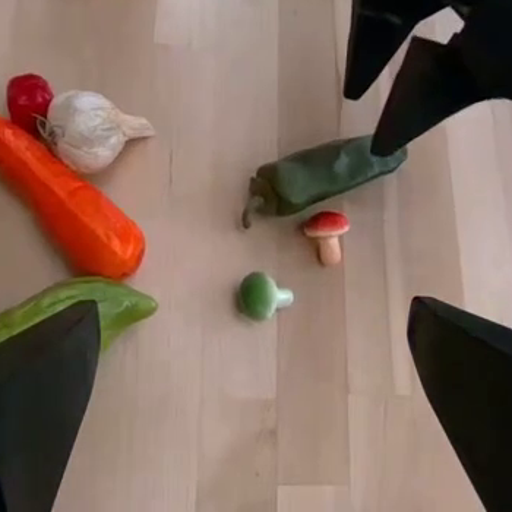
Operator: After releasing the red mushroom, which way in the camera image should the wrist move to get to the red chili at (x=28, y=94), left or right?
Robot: left
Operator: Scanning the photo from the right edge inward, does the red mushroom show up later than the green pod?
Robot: no
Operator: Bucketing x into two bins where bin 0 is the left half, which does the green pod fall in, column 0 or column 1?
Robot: column 0
